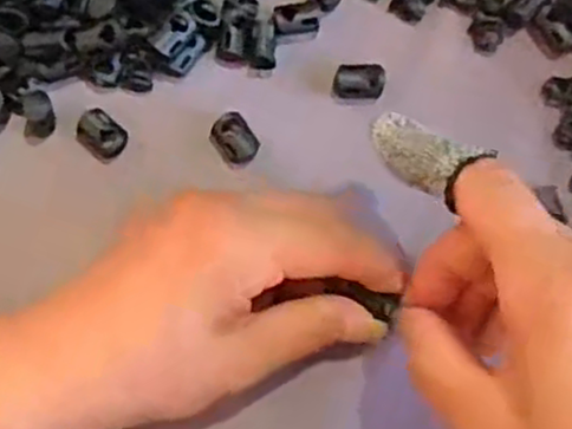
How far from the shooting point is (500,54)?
376mm

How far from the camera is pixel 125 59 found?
1.164 feet

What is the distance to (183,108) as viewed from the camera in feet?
1.171

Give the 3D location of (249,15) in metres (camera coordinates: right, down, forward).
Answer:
(-0.016, -0.084, 0.367)

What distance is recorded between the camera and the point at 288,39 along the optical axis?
365mm

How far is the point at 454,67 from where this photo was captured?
0.375 metres

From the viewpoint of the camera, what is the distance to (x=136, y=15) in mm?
356

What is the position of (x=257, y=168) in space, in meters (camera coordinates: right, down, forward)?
(-0.013, -0.019, 0.358)

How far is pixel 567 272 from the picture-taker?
24.5 cm

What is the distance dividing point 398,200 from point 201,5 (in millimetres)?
113

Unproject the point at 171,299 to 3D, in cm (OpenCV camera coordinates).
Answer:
(-3.6, 2.7, 27.3)

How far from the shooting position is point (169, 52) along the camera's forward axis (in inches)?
13.74

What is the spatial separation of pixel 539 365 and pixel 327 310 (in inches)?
3.51

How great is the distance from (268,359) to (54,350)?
0.072m

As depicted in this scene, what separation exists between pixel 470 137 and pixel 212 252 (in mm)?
146

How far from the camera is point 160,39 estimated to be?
346mm

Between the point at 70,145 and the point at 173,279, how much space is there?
0.107m
